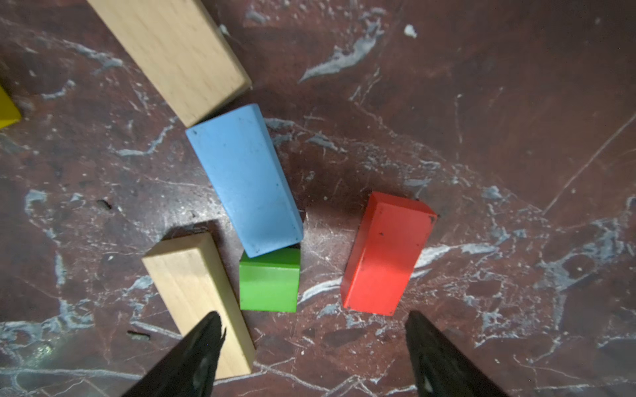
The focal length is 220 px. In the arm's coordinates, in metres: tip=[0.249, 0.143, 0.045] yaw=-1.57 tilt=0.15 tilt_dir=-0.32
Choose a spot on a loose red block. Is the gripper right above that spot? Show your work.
Loose red block: pixel (385, 254)
Where the gripper would land: (311, 265)
Offset right in the image ≈ 0.036 m
Offset up in the image ≈ 0.016 m
Image right, in the arm's axes = (cos(yaw), sin(yaw)) = (cos(-1.57), sin(-1.57)) = (0.001, -1.000)
Image up, in the arm's axes = (-sin(yaw), cos(yaw)) = (1.000, 0.001)
Move = offset right × image right + offset up × image up = 0.036 × (0.001, -1.000) + 0.016 × (1.000, 0.001) = (0.016, -0.036) m
New position = tip + move = (0.249, 0.143) + (0.016, -0.036) = (0.265, 0.107) m
Length of the move = √(0.016² + (-0.036)²) = 0.039 m
Lined up (within 0.02 m)? 0.039 ≥ 0.02, so no
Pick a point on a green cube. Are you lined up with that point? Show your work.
Green cube: pixel (268, 282)
Where the gripper would land: (311, 265)
Offset right in the image ≈ -0.023 m
Offset up in the image ≈ 0.002 m
Image right, in the arm's axes = (cos(yaw), sin(yaw)) = (cos(-1.57), sin(-1.57)) = (0.001, -1.000)
Image up, in the arm's axes = (-sin(yaw), cos(yaw)) = (1.000, 0.001)
Move = offset right × image right + offset up × image up = -0.023 × (0.001, -1.000) + 0.002 × (1.000, 0.001) = (0.002, 0.023) m
New position = tip + move = (0.249, 0.143) + (0.002, 0.023) = (0.251, 0.166) m
Length of the move = √(0.002² + 0.023²) = 0.023 m
Lined up (within 0.02 m)? 0.023 ≥ 0.02, so no
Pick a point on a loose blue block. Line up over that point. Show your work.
Loose blue block: pixel (244, 182)
Where the gripper would land: (311, 265)
Offset right in the image ≈ -0.029 m
Offset up in the image ≈ 0.052 m
Image right, in the arm's axes = (cos(yaw), sin(yaw)) = (cos(-1.57), sin(-1.57)) = (0.001, -1.000)
Image up, in the arm's axes = (-sin(yaw), cos(yaw)) = (1.000, 0.001)
Move = offset right × image right + offset up × image up = -0.029 × (0.001, -1.000) + 0.052 × (1.000, 0.001) = (0.052, 0.029) m
New position = tip + move = (0.249, 0.143) + (0.052, 0.029) = (0.301, 0.172) m
Length of the move = √(0.052² + 0.029²) = 0.060 m
Lined up already (within 0.02 m)? 0.060 ≥ 0.02, so no
